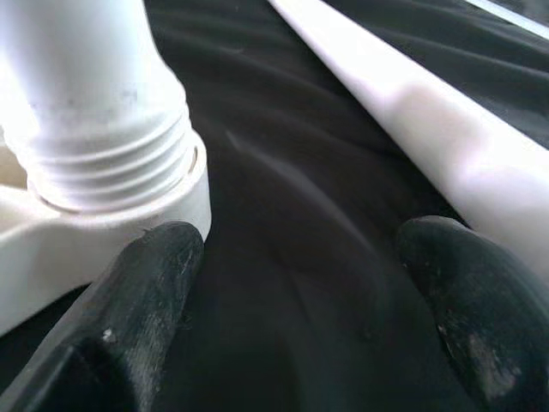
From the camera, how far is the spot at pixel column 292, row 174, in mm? Approximately 166 millimeters.
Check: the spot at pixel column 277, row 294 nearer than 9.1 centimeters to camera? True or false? False.
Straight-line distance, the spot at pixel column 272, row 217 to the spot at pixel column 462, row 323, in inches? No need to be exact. Approximately 3 inches.
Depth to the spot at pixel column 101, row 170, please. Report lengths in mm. Approximately 80 millimeters.
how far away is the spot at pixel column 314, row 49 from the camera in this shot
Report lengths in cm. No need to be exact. Approximately 26 centimeters.
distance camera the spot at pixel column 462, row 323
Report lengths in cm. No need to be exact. Approximately 7 centimeters.
